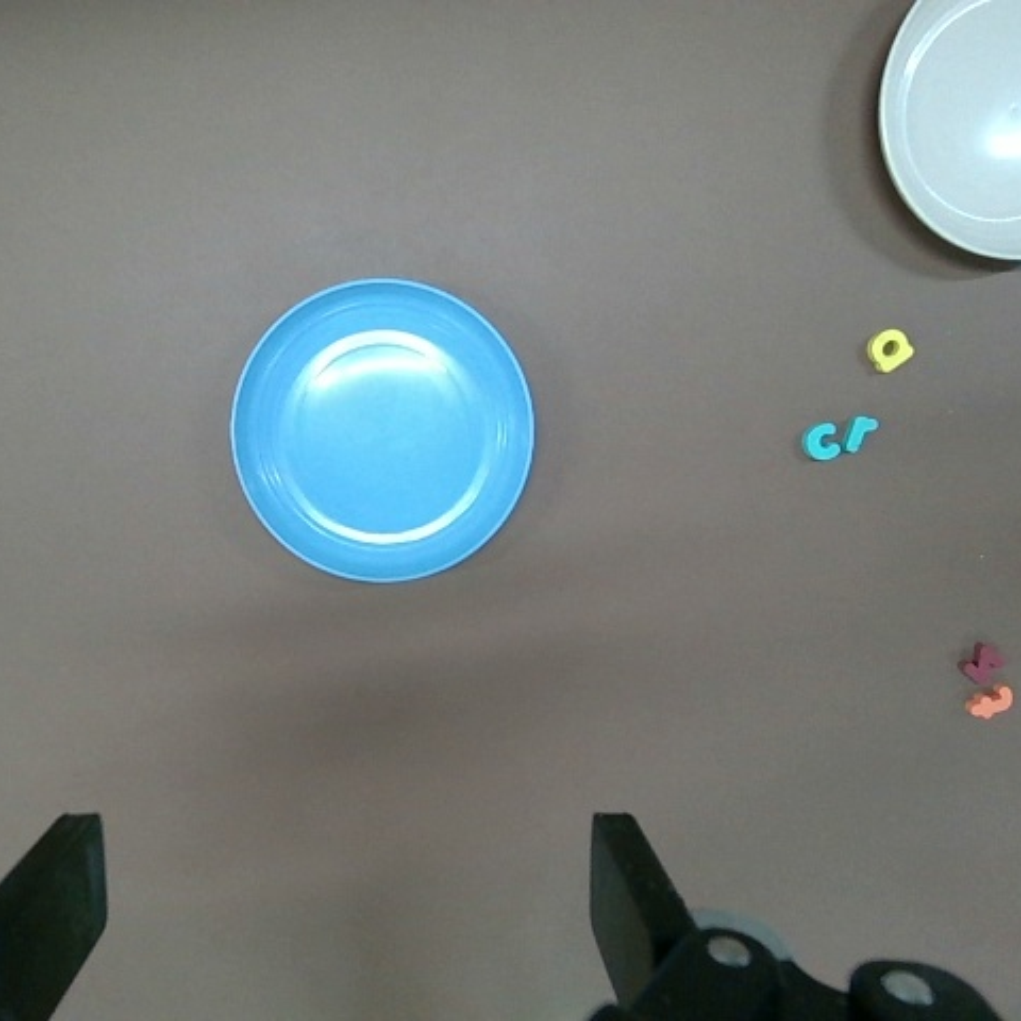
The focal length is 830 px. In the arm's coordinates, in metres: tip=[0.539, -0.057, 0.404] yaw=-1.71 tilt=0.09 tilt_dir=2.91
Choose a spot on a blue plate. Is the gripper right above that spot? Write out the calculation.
Blue plate: pixel (383, 405)
Where the gripper would land: (391, 508)
Offset right in the picture ≈ -0.004 m
Offset up in the picture ≈ 0.070 m
Picture right, in the arm's axes = (cos(yaw), sin(yaw)) = (cos(-1.71), sin(-1.71)) = (-0.139, -0.990)
Picture up, in the arm's axes = (-sin(yaw), cos(yaw)) = (0.990, -0.139)
Move = offset right × picture right + offset up × picture up = -0.004 × (-0.139, -0.990) + 0.070 × (0.990, -0.139) = (0.070, -0.006) m
Goal = tip + move = (0.539, -0.057) + (0.070, -0.006) = (0.609, -0.063) m
Distance to move = √(0.070² + (-0.006)²) = 0.070 m
Lined up (within 0.02 m)? 0.070 ≥ 0.02, so no
